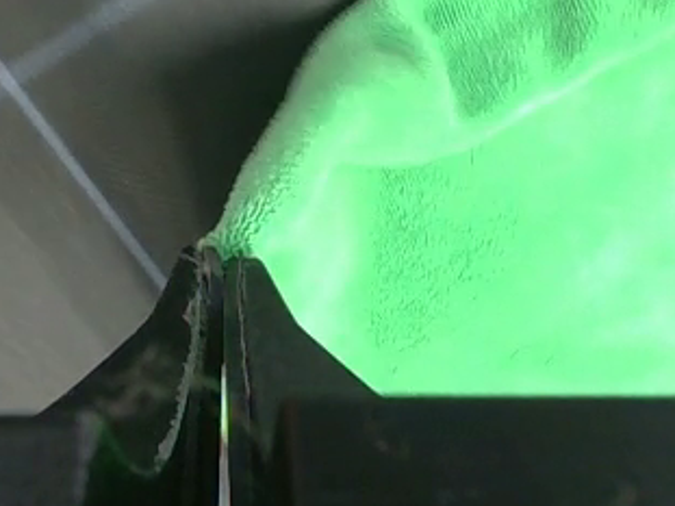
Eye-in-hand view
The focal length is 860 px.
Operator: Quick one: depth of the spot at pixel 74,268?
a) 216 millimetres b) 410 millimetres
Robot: a
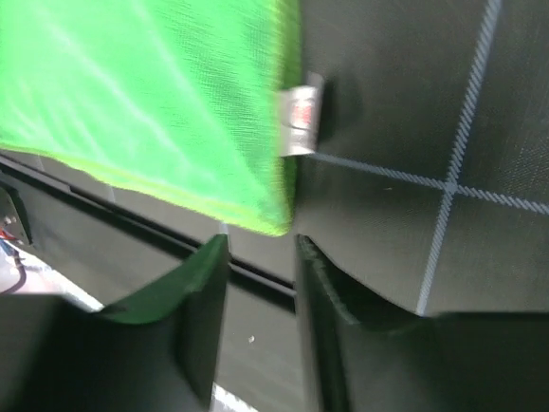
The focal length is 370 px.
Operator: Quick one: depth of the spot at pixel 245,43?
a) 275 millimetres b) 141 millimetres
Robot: b
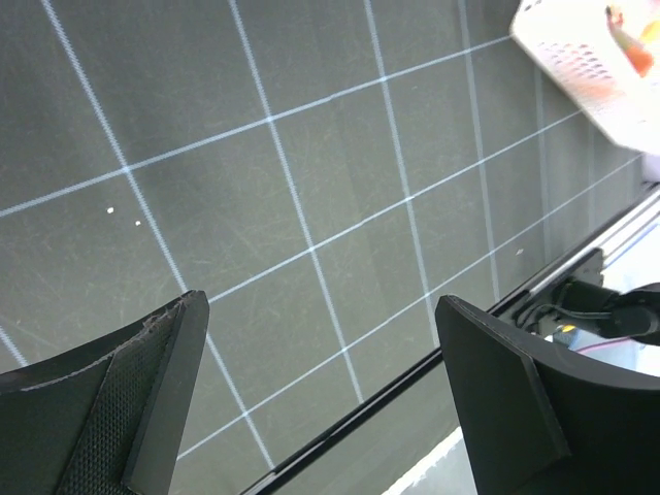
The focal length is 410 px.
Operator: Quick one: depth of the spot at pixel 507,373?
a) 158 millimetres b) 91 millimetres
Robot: b
